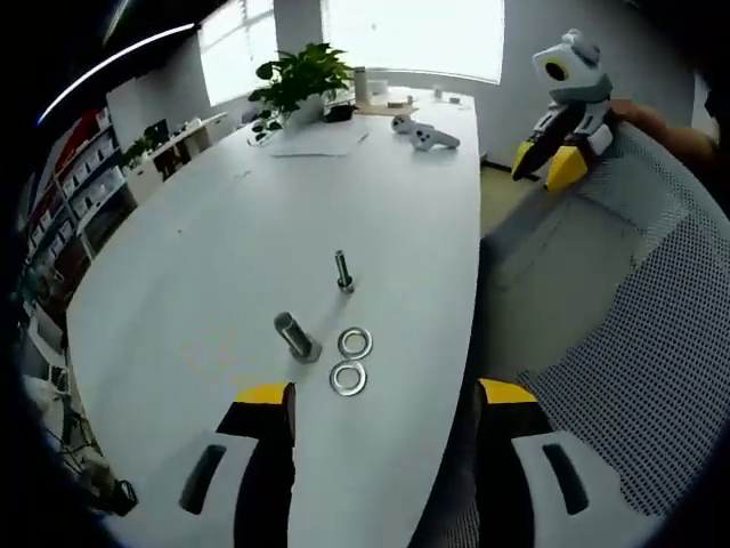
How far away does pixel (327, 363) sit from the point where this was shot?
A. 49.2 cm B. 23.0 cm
B.
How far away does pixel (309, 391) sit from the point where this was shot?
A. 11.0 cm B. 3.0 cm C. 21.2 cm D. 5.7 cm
C.
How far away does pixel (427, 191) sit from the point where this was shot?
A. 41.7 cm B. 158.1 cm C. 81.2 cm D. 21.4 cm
A.
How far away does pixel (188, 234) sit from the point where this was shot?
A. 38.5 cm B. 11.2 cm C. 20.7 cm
A.
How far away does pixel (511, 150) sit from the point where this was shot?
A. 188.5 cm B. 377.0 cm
A.
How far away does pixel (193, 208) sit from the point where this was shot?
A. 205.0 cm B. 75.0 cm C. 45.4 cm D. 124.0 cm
C.
